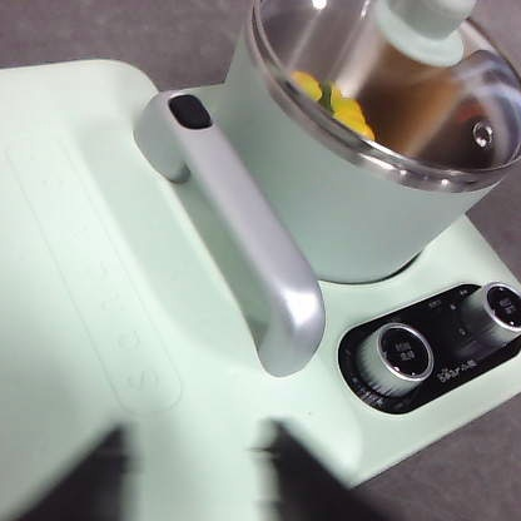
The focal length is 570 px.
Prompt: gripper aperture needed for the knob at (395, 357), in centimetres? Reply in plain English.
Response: About 3.7 centimetres.

